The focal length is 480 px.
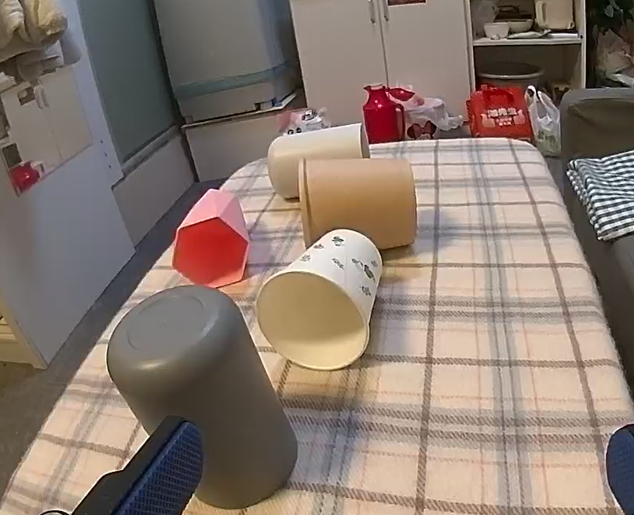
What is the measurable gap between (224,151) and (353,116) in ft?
1.986

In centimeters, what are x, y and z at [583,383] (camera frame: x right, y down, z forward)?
(15.3, 7.4, 24.5)

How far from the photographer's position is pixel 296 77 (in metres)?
2.135

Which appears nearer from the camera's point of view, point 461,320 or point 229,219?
point 461,320

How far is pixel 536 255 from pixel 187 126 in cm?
202.7

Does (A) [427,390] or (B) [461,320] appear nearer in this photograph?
(A) [427,390]

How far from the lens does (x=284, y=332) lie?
309mm

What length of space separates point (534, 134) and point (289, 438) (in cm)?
179.1

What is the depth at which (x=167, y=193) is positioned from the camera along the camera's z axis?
2.043 m

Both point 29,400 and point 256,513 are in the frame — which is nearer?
point 256,513

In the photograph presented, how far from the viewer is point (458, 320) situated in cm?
31.9

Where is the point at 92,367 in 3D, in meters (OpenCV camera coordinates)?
(-0.188, 0.086, 0.361)

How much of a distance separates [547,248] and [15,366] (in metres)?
1.548

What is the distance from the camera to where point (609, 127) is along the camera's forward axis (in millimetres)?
923

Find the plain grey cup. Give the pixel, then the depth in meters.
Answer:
(204, 394), 0.196 meters

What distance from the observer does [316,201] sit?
1.207 feet

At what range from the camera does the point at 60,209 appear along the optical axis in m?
1.388

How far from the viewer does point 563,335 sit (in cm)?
28.2
